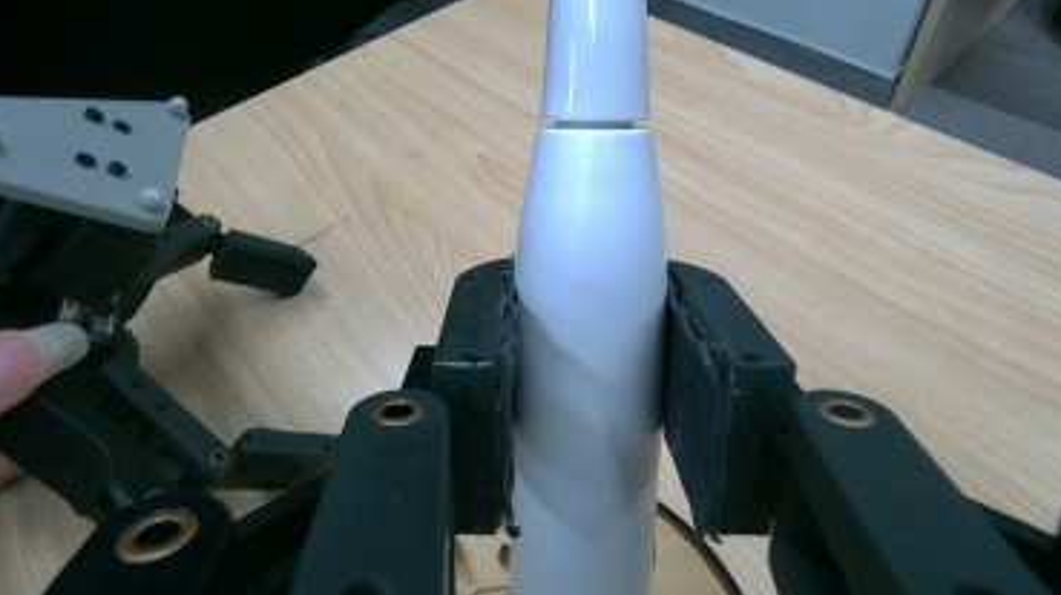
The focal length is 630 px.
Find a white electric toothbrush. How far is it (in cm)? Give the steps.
Pixel: (590, 234)
Edge pixels: (515, 272), (665, 273)
Size in the image = sqrt((665 - 515)^2 + (273 - 272)^2) = 150 px
Real size ≈ 2.2 cm
Depth = focal length * real size / size in the image = 630 * 2.2 / 150 = 9.2 cm
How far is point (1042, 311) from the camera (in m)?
0.254
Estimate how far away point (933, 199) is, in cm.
30.0
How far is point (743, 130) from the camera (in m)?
0.344
